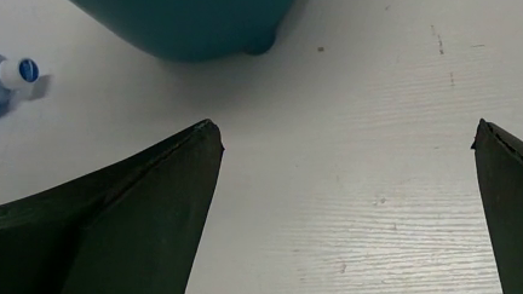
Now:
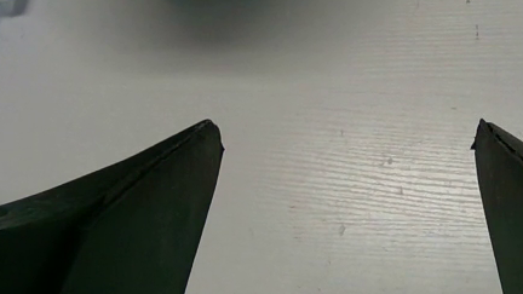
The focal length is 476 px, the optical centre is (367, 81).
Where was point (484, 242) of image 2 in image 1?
[475, 266]
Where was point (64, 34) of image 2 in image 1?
[79, 111]
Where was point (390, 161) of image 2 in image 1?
[383, 200]
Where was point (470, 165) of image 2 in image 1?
[455, 197]
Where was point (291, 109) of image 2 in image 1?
[290, 161]
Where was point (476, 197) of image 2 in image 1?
[463, 226]
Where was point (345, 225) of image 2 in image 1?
[346, 263]
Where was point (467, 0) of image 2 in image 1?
[441, 52]
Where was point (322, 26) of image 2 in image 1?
[314, 85]
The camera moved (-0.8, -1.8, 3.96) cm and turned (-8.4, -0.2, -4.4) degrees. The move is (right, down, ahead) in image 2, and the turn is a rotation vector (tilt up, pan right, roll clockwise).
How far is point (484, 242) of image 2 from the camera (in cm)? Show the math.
Match in image 1: (475, 266)
Lens distortion: small
Corrected for the turn = (475, 266) rotated by (8.4, 0.2, 4.4) degrees = (461, 197)
Parallax in y = 197 - 242 = -45 px
Pixels from centre = 197 - 81 = 116 px
Depth = (focal length * move down - pixels from centre * move ahead) / parallax = (476 * (-1.8) - 116 * 3.96) / (-45) = (-856.8 - 459.36) / (-45) = -1316.16 / (-45) = 29.2 cm
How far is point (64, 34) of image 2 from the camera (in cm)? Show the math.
Match in image 1: (79, 111)
Lens distortion: small
Corrected for the turn = (79, 111) rotated by (8.4, 0.2, 4.4) degrees = (81, 19)
Parallax in x = 81 - 64 = 17 px
Pixels from centre = 81 - 367 = -286 px
Depth = (focal length * move right - pixels from centre * move ahead) / parallax = (476 * (-0.8) - (-286) * 3.96) / 17 = (-380.8 - (-1132.56)) / 17 = 751.76 / 17 = 44.2 cm
